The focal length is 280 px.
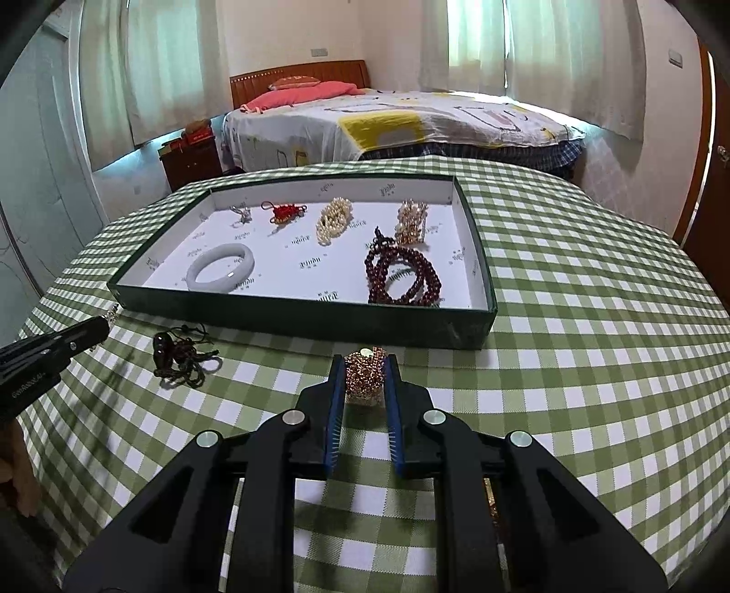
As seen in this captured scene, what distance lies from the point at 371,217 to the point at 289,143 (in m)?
0.644

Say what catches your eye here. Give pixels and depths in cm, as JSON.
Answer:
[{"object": "green tray", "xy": [301, 315], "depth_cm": 15.9}, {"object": "green checked tablecloth", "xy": [570, 356], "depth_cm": 14.7}]

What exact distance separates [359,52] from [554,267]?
310.4cm

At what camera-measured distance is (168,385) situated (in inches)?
5.96

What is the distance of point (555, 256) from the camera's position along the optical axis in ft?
0.747

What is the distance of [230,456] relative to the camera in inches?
2.53

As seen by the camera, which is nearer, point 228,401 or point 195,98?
point 228,401

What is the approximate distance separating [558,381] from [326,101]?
6.250ft

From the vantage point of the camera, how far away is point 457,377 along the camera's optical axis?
0.149m

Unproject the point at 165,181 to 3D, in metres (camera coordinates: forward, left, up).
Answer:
(1.871, 1.758, 0.992)

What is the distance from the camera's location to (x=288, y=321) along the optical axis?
16.7 centimetres

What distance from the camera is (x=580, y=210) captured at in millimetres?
306

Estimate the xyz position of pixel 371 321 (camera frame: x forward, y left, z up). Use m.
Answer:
(0.154, -0.004, -0.015)

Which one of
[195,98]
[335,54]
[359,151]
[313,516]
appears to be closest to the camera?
[313,516]

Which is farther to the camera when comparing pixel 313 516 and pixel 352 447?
pixel 352 447

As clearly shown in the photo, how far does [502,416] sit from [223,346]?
0.180m

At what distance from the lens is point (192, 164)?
5.498ft

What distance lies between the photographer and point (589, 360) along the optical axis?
14.1cm
